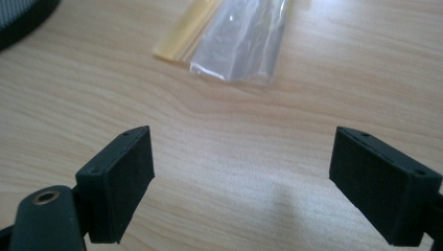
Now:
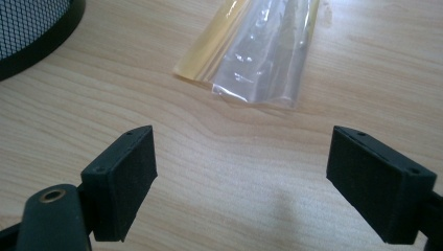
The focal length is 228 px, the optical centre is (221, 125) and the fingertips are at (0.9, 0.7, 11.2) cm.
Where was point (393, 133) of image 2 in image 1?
[366, 108]
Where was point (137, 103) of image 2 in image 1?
[116, 83]
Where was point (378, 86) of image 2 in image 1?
[354, 64]
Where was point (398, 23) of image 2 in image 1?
[375, 6]
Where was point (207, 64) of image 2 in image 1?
[186, 44]
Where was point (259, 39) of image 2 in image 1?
[238, 20]
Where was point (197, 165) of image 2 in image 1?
[176, 141]
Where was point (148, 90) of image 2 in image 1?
[128, 71]
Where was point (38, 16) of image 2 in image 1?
out of view
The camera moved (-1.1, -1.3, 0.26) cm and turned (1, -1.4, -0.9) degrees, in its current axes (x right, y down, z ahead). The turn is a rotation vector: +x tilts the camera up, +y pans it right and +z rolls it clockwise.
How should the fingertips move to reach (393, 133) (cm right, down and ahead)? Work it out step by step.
In image 1: (366, 108)
Lens distortion: small
With the camera's turn undone = (366, 108) rotated by (-1, 1.4, 0.9) degrees = (374, 114)
Disparity in x = 374 - 393 = -19 px
Pixels from centre = 374 - 221 = 153 px
Depth = (focal length * move right - pixels from centre * move ahead) / disparity = (228 * (-1.1) - 153 * 0.26) / (-19) = (-250.8 - 39.78) / (-19) = -290.58 / (-19) = 15.3 cm
Right of the camera ≈ 11.7 cm
Down from the camera ≈ 0.6 cm
From the fingertips = (right, down, depth) - fingertips = (11.7, 0.6, 15.3) - (0.9, 0.7, 11.2) = (10.8, -0.1, 4.1) cm
Between the fingers? no
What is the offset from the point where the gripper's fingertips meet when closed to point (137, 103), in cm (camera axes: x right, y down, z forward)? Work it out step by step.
In image 1: (116, 83)
Lens distortion: small
With the camera's turn undone = (116, 83) rotated by (-1, 1.4, 0.9) degrees = (124, 86)
Disparity in y = 86 - 103 = -17 px
Pixels from centre = 86 - 125 = -39 px
Depth = (focal length * move down - pixels from centre * move ahead) / disparity = (228 * (-1.3) - (-39) * 0.26) / (-17) = (-296.4 - (-10.14)) / (-17) = -286.26 / (-17) = 16.8 cm
Right of the camera = (x - centre x) * depth / focal length = (137 - 221) * 16.8 / 228 = -6.2 cm
Down from the camera = (y - centre y) * depth / focal length = (103 - 125) * 16.8 / 228 = -1.6 cm
From the fingertips = (right, down, depth) - fingertips = (-6.2, -1.6, 16.8) - (0.9, 0.7, 11.2) = (-7.1, -2.3, 5.6) cm
Between the fingers? no
